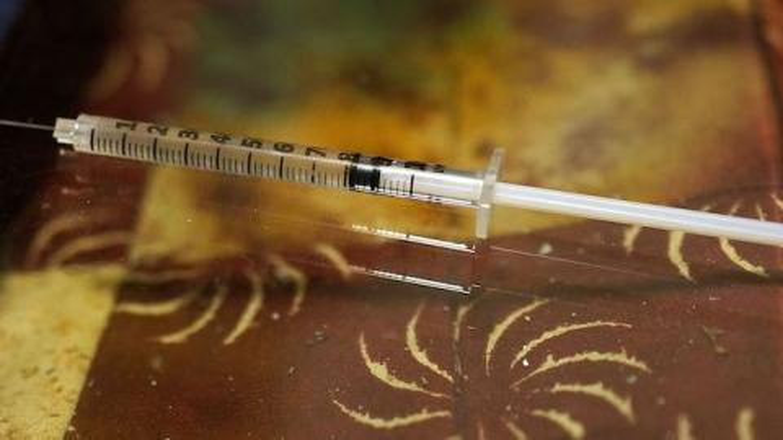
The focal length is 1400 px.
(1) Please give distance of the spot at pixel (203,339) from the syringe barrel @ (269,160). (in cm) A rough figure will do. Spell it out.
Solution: three centimetres
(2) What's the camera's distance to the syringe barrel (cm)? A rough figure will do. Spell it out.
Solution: twenty-four centimetres
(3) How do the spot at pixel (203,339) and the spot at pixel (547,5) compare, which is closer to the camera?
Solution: the spot at pixel (203,339)
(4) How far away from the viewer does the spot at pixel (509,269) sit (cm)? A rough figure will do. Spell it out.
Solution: twenty-four centimetres
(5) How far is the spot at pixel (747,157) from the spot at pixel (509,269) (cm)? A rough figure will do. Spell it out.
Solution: five centimetres
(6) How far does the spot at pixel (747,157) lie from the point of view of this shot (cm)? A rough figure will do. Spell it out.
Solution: twenty-five centimetres
